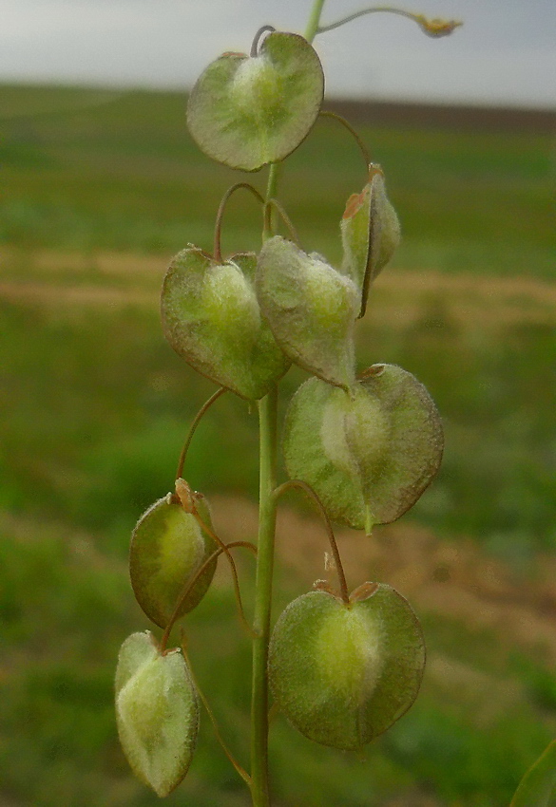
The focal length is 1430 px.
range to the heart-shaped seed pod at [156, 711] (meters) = 0.108
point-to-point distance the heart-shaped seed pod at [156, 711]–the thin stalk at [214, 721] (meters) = 0.007
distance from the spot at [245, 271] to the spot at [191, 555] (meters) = 0.023
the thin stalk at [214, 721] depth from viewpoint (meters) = 0.113
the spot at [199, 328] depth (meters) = 0.102
